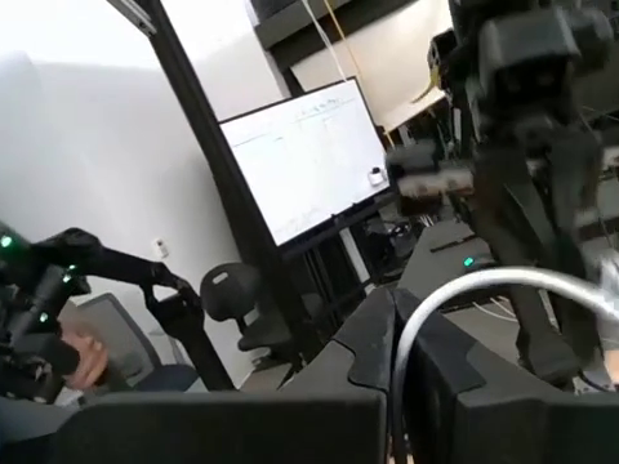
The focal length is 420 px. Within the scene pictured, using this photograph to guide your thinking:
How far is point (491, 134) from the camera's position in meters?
0.259

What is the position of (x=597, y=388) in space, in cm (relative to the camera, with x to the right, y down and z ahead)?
(45.7, 24.9, 61.0)

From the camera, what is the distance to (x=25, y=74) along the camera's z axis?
2.659 metres

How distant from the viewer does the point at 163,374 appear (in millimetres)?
2624

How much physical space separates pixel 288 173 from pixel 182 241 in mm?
902

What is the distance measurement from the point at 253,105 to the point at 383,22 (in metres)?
1.183

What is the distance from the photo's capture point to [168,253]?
2980 mm

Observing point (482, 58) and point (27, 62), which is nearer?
point (482, 58)

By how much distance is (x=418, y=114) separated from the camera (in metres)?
3.272

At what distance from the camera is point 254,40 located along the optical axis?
11.036 feet

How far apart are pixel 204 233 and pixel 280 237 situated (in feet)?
2.158

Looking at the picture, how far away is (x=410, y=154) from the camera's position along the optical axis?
0.269 meters

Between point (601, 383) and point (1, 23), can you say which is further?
point (1, 23)

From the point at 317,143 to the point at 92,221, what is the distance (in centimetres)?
157.4

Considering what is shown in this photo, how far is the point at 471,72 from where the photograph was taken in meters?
0.305

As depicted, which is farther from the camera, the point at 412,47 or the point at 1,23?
the point at 412,47

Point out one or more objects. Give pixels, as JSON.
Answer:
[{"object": "white cord", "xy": [499, 276]}]

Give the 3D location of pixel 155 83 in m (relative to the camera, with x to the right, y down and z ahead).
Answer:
(-1.124, -1.098, 3.189)
